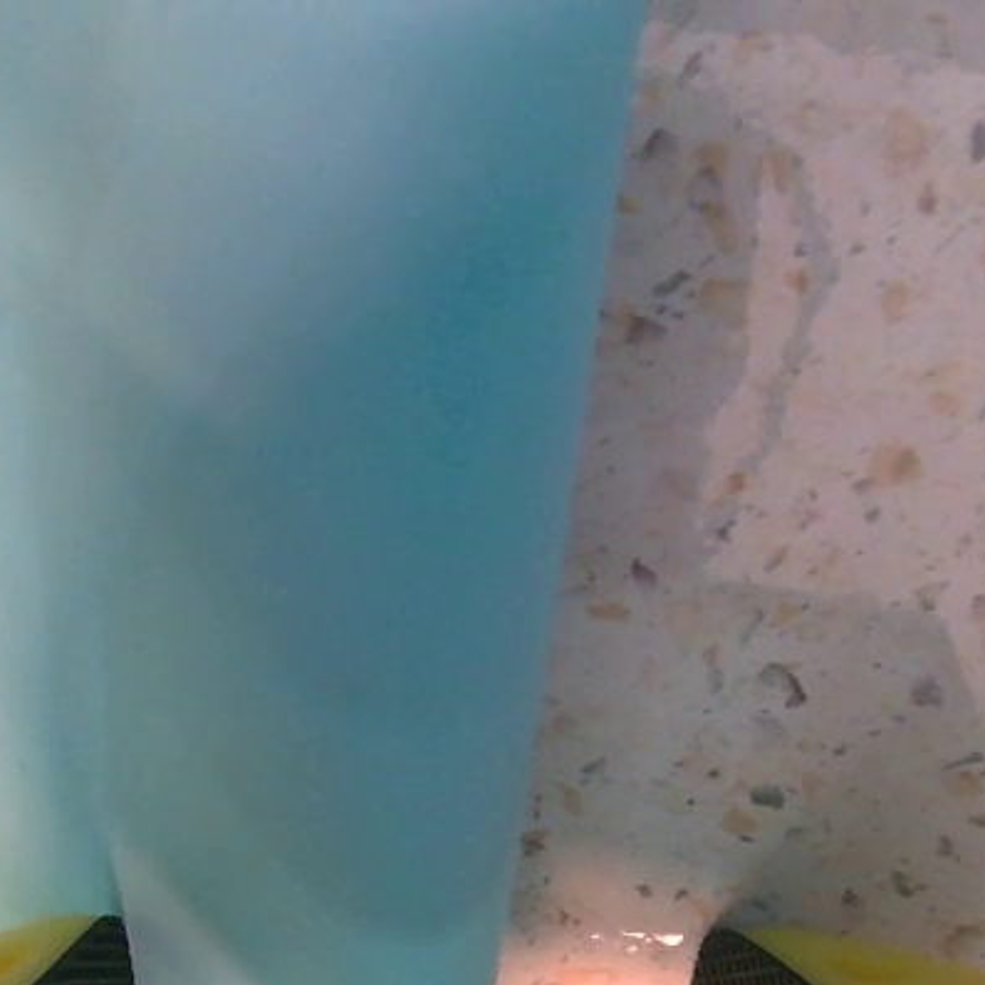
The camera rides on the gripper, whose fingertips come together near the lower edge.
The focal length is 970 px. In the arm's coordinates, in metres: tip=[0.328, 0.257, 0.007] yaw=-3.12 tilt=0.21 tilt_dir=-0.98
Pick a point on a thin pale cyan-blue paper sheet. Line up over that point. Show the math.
Thin pale cyan-blue paper sheet: at (139, 340)
Going straight down, the gripper lands at: (423, 963)
Error right in the picture ≈ -0.021 m
Error up in the picture ≈ 0.058 m
Picture right, in the arm's axes = (cos(yaw), sin(yaw)) = (cos(-3.12), sin(-3.12)) = (-1.000, -0.022)
Picture up, in the arm's axes = (-sin(yaw), cos(yaw)) = (0.022, -1.000)
Move = error right × picture right + error up × picture up = -0.021 × (-1.000, -0.022) + 0.058 × (0.022, -1.000) = (0.022, -0.058) m
Target = tip + move = (0.328, 0.257) + (0.022, -0.058) = (0.350, 0.199) m
Distance to move = √(0.022² + (-0.058)²) = 0.062 m
Lined up before the move (within 0.02 m)? 0.062 ≥ 0.02, so no
